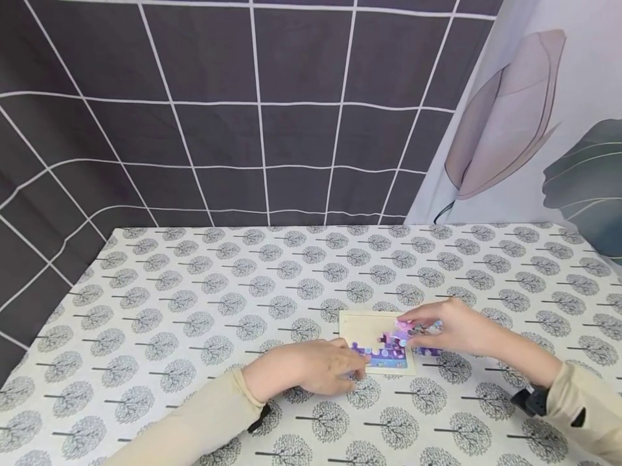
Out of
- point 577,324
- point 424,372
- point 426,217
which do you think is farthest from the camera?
point 426,217

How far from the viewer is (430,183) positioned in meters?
0.591

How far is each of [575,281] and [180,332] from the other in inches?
27.64

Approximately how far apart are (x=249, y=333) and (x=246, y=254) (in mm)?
185

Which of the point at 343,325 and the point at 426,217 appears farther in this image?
the point at 426,217

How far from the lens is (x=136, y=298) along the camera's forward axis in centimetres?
53.7

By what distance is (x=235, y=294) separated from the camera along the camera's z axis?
0.549 metres

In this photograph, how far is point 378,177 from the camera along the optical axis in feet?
1.916

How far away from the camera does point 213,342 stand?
0.480m

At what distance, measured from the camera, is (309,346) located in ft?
1.213

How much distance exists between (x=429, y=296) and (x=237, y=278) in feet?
1.161

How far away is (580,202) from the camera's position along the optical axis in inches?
24.25

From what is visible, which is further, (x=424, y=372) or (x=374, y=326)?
(x=374, y=326)

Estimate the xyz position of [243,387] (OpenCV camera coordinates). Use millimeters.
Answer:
(-70, 179, 316)

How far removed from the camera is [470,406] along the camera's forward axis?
16.22 inches

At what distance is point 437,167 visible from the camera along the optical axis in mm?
564

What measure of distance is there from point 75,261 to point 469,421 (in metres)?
0.696

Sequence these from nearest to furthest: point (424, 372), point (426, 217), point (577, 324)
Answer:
1. point (424, 372)
2. point (577, 324)
3. point (426, 217)

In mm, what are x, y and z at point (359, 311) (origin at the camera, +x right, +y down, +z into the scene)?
(84, 149, 522)

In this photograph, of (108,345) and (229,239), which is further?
(229,239)

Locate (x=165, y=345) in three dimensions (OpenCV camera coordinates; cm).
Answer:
(-22.9, 19.7, 47.6)

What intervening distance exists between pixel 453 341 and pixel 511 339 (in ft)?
0.206

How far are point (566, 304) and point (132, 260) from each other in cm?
79.8
